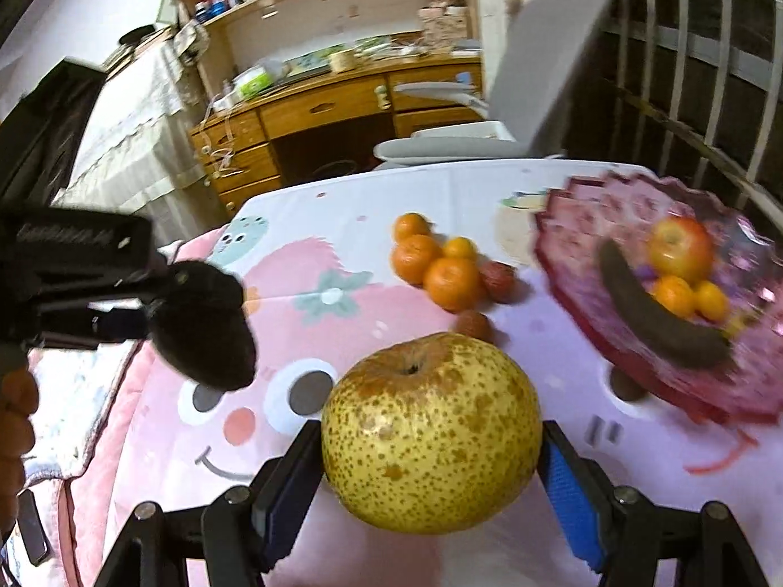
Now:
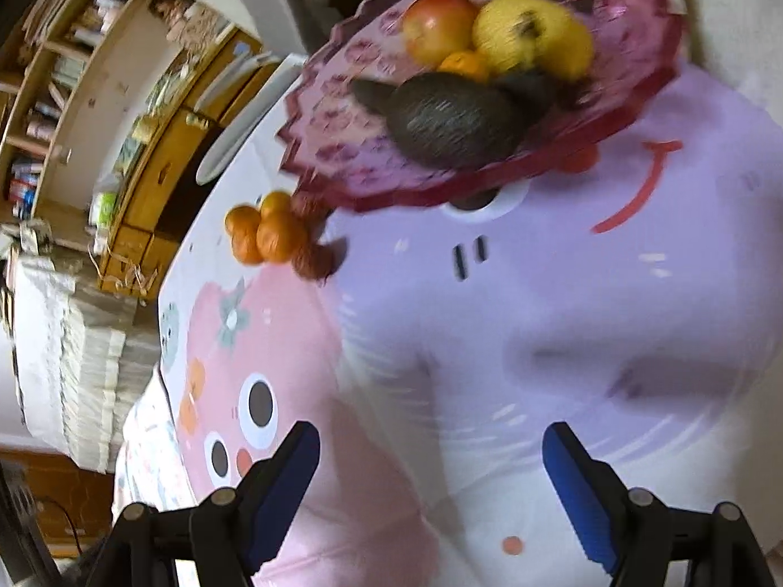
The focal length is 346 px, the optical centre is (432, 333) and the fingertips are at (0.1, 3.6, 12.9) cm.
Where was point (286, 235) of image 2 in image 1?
[464, 287]
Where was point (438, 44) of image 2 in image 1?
[676, 262]
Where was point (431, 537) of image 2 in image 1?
out of view
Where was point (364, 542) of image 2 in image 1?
out of view
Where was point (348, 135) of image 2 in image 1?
[575, 267]
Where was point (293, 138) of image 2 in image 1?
[543, 230]
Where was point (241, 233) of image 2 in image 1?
[416, 245]
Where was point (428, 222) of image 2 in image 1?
[585, 380]
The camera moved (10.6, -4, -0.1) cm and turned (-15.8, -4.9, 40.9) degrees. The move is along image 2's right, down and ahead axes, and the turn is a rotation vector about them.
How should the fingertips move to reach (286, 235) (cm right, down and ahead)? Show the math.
Match in image 1: (464, 287)
Lens distortion: too large to triangulate
Depth by eye: about 24.6 cm
Right of the camera: about -11.3 cm
Down from the camera: about -7.7 cm
From the fingertips = (right, down, depth) - fingertips = (-11.3, -7.7, 24.6) - (0.1, 3.6, 12.9) = (-11.4, -11.3, 11.7) cm
If I closed now, would that point be between the fingertips? no
